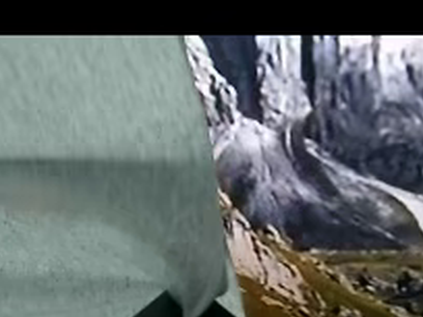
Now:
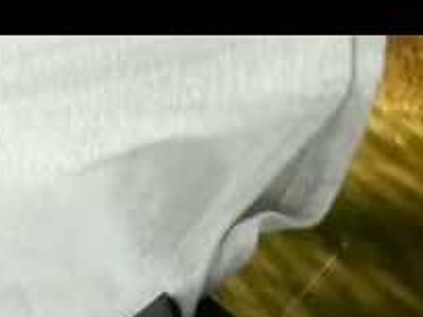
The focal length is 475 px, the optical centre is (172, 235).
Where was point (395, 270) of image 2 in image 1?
out of view
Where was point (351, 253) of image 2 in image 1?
out of view
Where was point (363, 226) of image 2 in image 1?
out of view
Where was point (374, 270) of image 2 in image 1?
out of view
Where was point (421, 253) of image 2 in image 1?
out of view
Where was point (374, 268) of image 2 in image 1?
out of view
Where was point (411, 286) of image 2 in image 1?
out of view
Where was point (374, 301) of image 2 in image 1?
out of view
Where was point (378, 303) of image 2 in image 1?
out of view
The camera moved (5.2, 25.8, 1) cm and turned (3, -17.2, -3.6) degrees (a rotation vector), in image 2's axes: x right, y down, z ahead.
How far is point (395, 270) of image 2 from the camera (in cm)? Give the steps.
Same point in image 1: out of view, so can't triangulate
Depth ≈ 24.6 cm
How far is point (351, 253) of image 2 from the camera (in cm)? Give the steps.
Same point in image 1: out of view, so can't triangulate
Depth ≈ 25.6 cm
